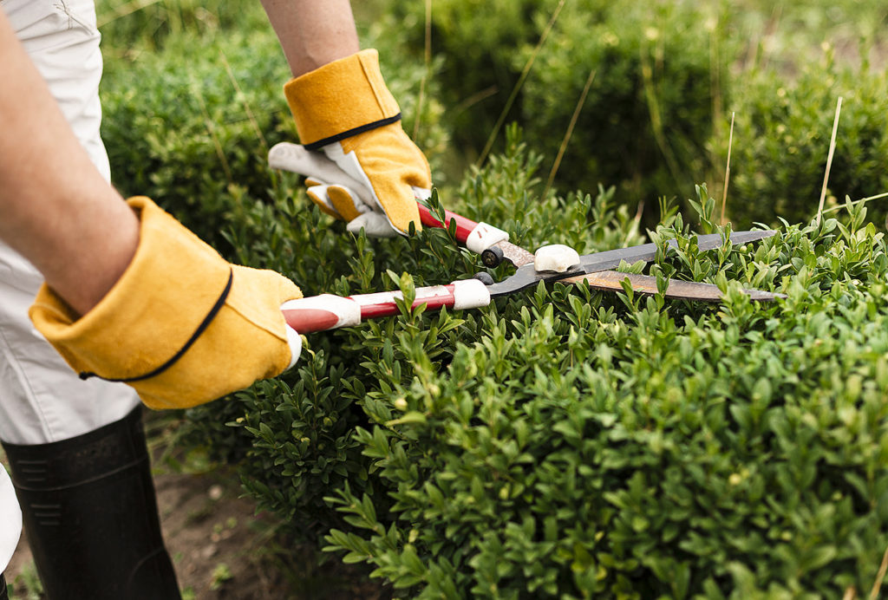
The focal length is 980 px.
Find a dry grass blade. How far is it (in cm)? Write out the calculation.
Location: (568, 133)
Edges: (544, 197), (593, 69)
Size in the image = √((593 − 544)² + (197 − 69)²) = 137 px
Real size ≈ 19.2 cm
Distance = focal length × real size / size in the image = 980 × 19.2 / 137 = 137.3 cm
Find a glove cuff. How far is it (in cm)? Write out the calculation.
Location: (141, 302)
Edges: (65, 359), (214, 251)
Size in the image = √((214 − 65)² + (359 − 251)²) = 184 px
Real size ≈ 14.3 cm
Distance = focal length × real size / size in the image = 980 × 14.3 / 184 = 76.2 cm
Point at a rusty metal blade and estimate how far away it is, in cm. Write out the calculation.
Location: (671, 289)
Edges: (561, 279), (783, 297)
Size in the image = √((783 − 561)² + (297 − 279)²) = 223 px
Real size ≈ 20.2 cm
Distance = focal length × real size / size in the image = 980 × 20.2 / 223 = 88.8 cm
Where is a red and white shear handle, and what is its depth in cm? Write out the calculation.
Location: (376, 304)
Edges: (284, 316), (488, 292)
Size in the image = √((488 − 284)² + (316 − 292)²) = 205 px
Real size ≈ 18.6 cm
Distance = focal length × real size / size in the image = 980 × 18.6 / 205 = 88.9 cm
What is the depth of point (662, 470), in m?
0.74
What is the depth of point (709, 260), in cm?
92.5
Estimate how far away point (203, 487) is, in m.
1.48
